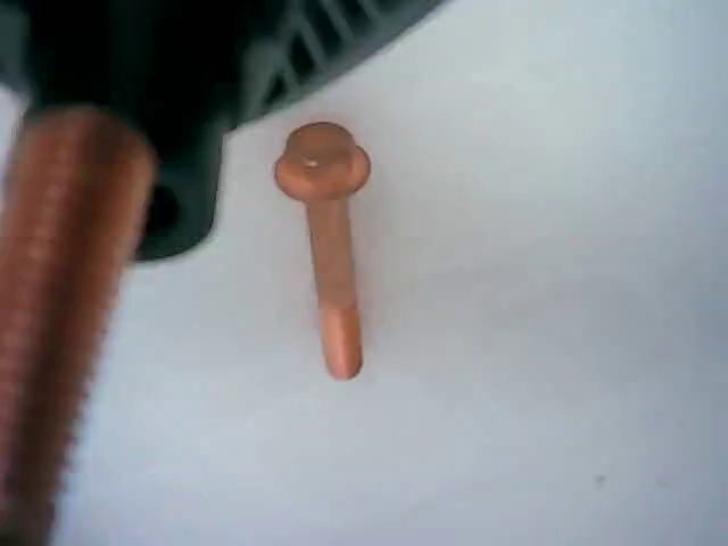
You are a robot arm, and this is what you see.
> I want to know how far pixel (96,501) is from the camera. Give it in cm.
Depth: 21.0cm.
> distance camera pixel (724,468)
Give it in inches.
Approximately 8.2in.
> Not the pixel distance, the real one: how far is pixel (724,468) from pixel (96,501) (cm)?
I'd say 25.4cm.
